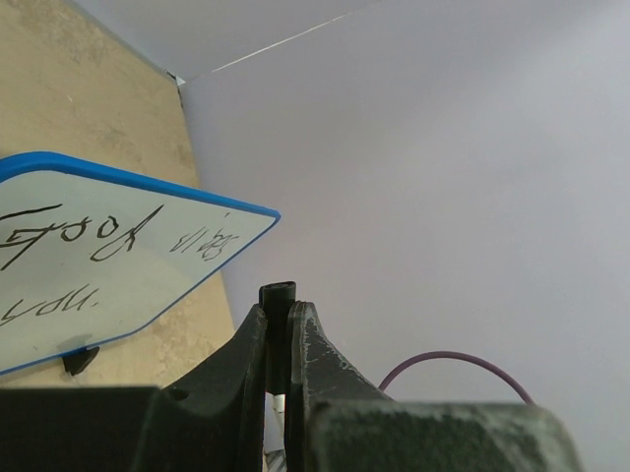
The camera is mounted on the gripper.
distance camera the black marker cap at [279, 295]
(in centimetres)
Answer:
Around 14.1 cm
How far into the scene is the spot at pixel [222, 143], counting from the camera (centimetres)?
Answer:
Around 82.5 cm
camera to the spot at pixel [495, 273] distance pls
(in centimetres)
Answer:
Around 68.5 cm
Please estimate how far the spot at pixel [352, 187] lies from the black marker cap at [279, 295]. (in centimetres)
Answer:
Around 62.7 cm
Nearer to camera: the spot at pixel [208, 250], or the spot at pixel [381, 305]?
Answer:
The spot at pixel [208, 250]
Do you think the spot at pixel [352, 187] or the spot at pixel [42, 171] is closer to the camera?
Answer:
The spot at pixel [42, 171]
